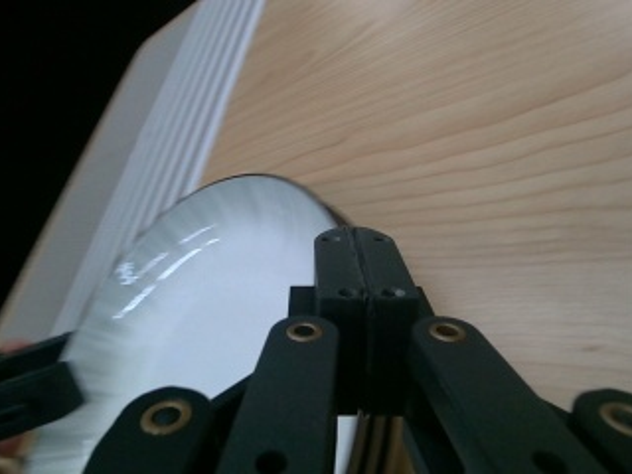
<question>Am I right that the spot at (615, 245) is closer to the camera than the spot at (401, 328), or not? Yes or no?</question>
<answer>No.</answer>
<question>Along the viewing direction, how far away is the spot at (208, 340) (m)?</question>
<answer>The camera sees the spot at (208, 340) at a depth of 0.211 meters.</answer>
<question>How far does the spot at (534, 64) lie from the point of view of this shot (m)?</question>
<answer>Judging by eye, the spot at (534, 64) is 0.179 meters from the camera.</answer>
<question>Under 0.14 meters from the camera, the spot at (328, 378)? Yes or no?</question>
<answer>Yes.</answer>
<question>Which is closer: the spot at (447, 157), the spot at (532, 356)?</question>
<answer>Between the spot at (447, 157) and the spot at (532, 356), the lens is nearest to the spot at (532, 356).</answer>
